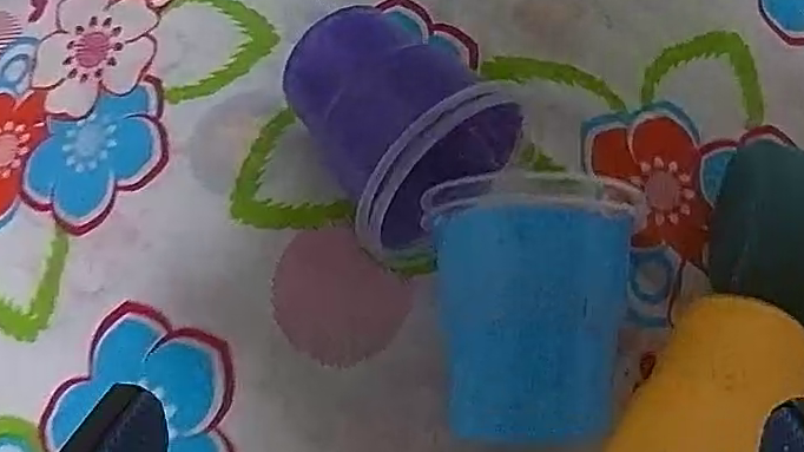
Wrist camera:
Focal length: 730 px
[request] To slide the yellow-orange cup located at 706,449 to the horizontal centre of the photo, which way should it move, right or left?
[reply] Left.
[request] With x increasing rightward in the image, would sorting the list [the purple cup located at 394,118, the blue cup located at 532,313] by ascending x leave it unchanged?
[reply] Yes.
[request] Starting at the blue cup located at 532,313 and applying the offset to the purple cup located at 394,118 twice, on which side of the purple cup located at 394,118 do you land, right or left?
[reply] Left.
